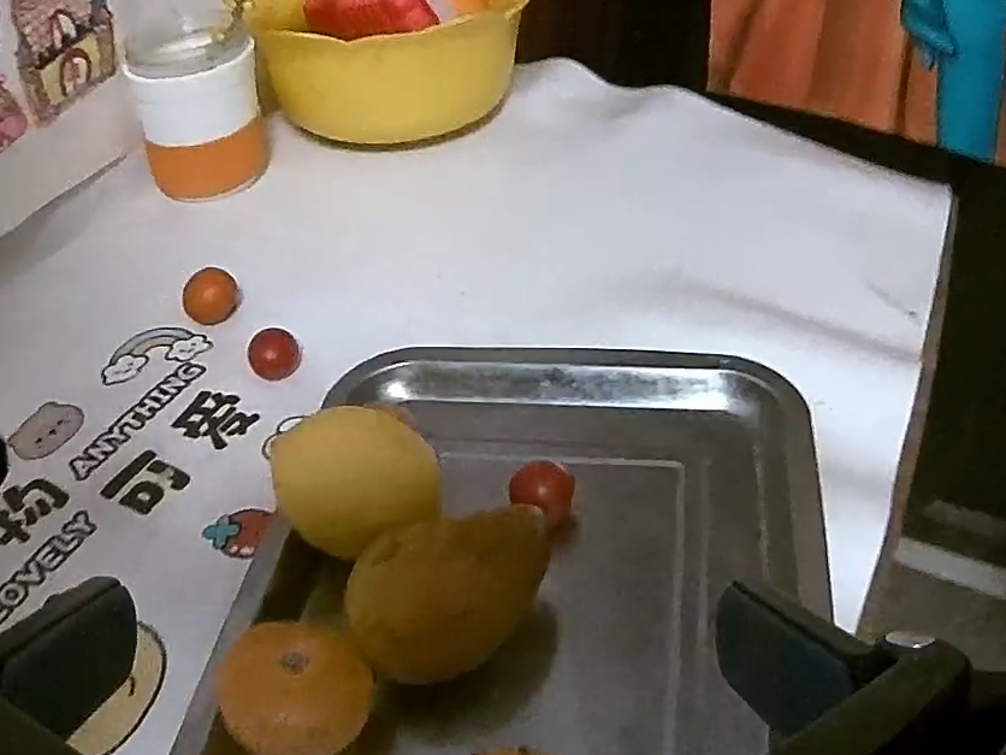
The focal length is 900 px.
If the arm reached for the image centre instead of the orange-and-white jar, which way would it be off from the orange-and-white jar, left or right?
right
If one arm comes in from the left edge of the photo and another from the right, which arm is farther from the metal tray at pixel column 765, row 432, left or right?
left
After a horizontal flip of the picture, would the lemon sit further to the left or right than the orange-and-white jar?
left
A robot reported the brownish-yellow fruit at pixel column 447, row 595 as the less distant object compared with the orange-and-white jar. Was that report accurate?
yes
